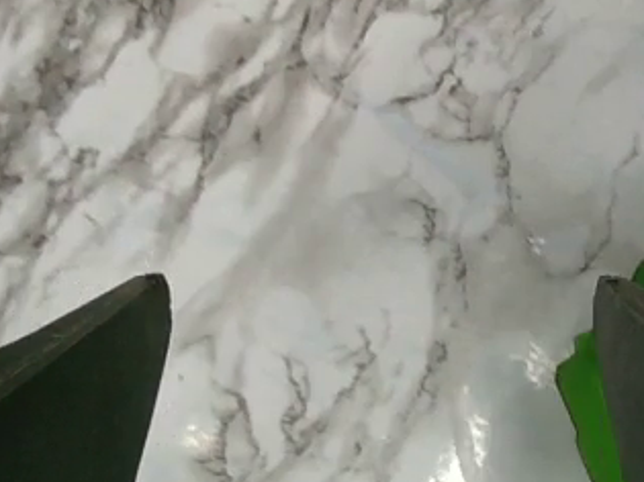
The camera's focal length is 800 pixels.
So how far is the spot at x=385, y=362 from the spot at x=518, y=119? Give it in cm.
10.2 centimeters.
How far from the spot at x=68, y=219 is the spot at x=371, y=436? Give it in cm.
16.8 centimeters.
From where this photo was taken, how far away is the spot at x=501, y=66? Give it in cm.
29.7 centimeters.
